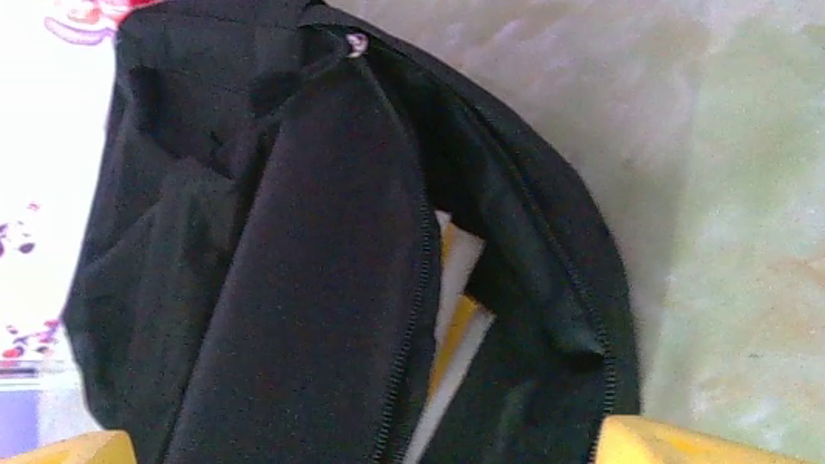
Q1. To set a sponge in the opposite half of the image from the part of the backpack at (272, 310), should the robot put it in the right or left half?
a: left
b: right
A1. b

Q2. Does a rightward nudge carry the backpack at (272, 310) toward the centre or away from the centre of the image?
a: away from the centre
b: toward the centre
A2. b

